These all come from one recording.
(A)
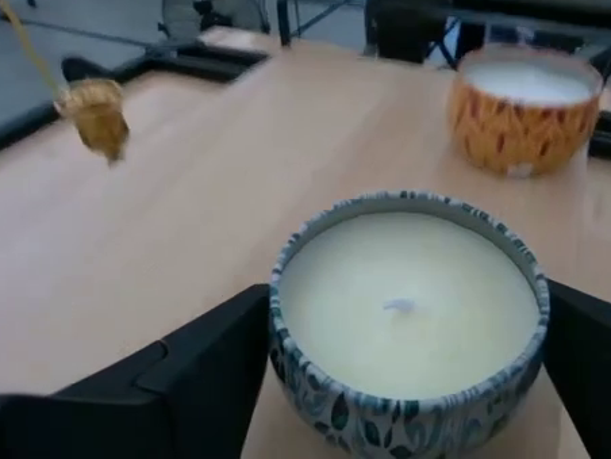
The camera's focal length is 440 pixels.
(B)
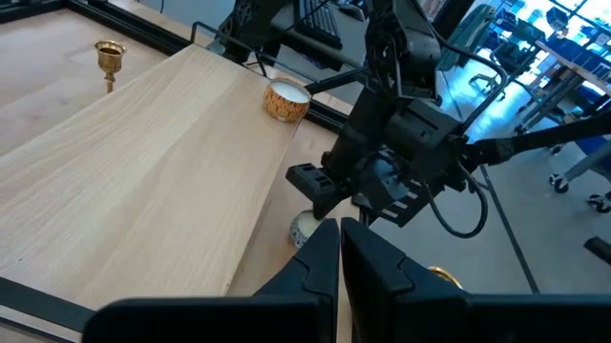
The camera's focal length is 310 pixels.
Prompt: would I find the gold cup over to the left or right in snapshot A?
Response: left

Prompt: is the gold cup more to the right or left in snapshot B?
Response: left

